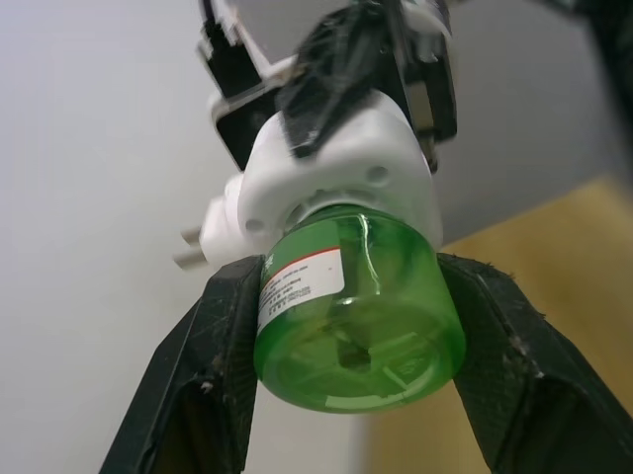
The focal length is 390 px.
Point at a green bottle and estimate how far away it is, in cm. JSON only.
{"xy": [361, 335], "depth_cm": 7.1}
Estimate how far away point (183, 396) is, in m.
0.06
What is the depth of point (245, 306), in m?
0.08
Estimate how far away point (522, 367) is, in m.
0.06
